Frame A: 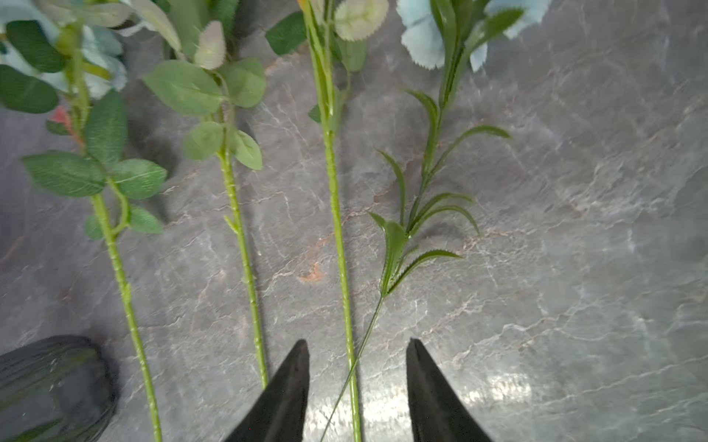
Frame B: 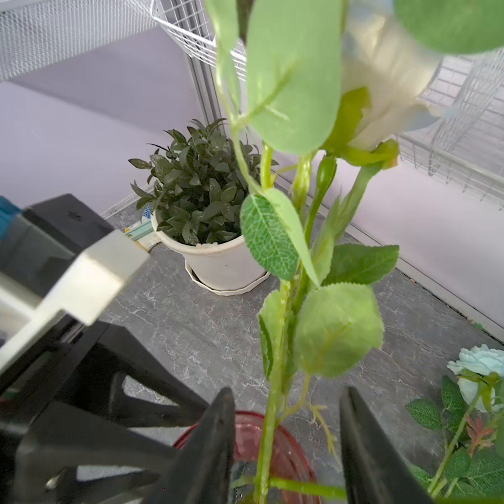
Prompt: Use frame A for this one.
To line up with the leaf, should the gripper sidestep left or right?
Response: Left.

